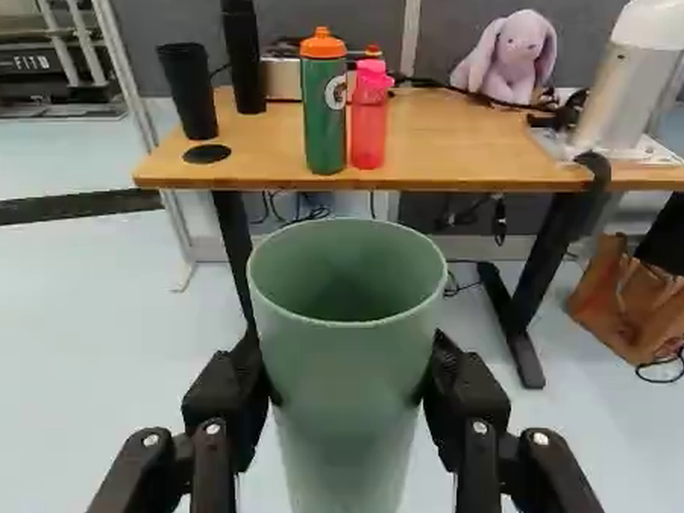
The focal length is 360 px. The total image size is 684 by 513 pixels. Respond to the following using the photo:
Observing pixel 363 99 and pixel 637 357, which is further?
pixel 637 357

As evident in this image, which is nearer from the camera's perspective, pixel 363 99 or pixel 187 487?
pixel 187 487

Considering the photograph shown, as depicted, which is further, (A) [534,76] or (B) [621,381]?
(B) [621,381]

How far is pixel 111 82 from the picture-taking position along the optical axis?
2905 millimetres

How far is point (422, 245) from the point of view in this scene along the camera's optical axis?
15.9 centimetres

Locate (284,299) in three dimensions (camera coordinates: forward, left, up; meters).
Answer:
(0.174, 0.028, -0.021)

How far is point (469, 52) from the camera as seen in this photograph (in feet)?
3.595

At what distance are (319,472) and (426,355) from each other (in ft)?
0.237

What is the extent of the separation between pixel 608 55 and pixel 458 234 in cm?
86.2

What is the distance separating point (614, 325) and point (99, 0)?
178.3 centimetres

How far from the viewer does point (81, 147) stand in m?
2.531

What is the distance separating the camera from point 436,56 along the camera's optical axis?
1.104 metres

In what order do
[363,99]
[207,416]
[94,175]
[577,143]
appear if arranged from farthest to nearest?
[94,175] > [577,143] > [363,99] > [207,416]

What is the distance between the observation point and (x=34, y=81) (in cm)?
288.3

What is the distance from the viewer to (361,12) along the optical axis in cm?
103.7

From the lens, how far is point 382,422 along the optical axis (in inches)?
5.47

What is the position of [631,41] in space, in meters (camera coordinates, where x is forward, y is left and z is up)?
(0.603, -0.488, 0.361)

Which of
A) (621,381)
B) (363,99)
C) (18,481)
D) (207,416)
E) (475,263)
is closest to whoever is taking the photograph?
(207,416)

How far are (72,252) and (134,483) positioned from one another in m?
1.927

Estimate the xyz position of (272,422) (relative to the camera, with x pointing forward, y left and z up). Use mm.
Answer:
(1033, 202, -483)

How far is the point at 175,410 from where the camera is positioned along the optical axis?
41.69 inches

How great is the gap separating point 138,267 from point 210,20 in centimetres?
100.7

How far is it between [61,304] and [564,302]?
1.918m
